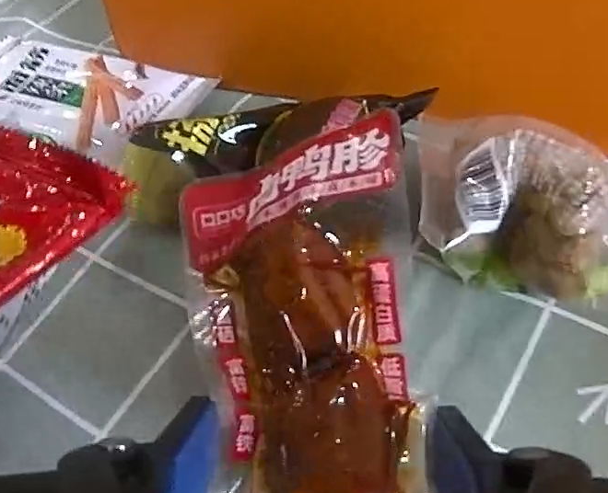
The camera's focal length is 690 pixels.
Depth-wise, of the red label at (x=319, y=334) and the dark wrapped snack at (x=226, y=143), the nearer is the red label.
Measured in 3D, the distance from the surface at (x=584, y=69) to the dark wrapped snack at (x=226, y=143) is 4.7 inches.
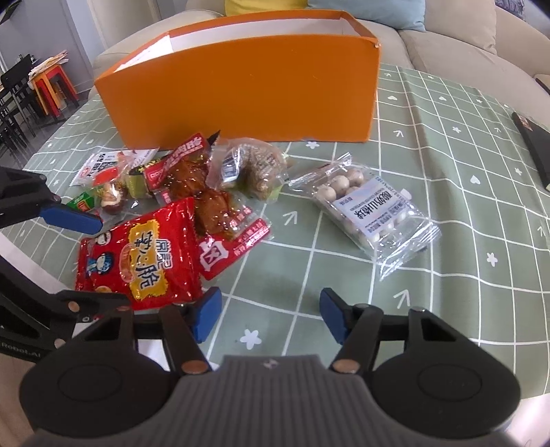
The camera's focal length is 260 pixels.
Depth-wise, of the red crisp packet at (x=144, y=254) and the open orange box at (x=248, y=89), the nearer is the red crisp packet.
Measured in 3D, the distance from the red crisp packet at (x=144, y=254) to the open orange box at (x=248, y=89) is 6.5 inches.
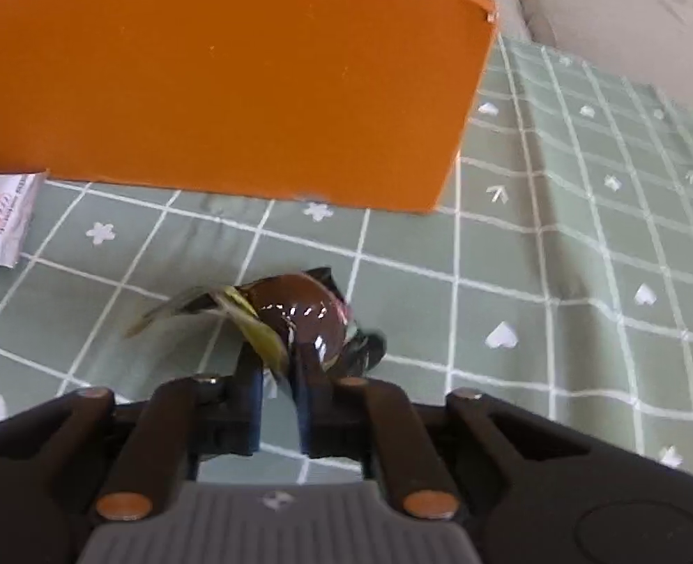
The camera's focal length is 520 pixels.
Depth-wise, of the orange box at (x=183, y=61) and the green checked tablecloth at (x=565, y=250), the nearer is the orange box.
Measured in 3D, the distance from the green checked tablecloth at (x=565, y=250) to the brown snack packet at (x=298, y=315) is 6.9 inches.
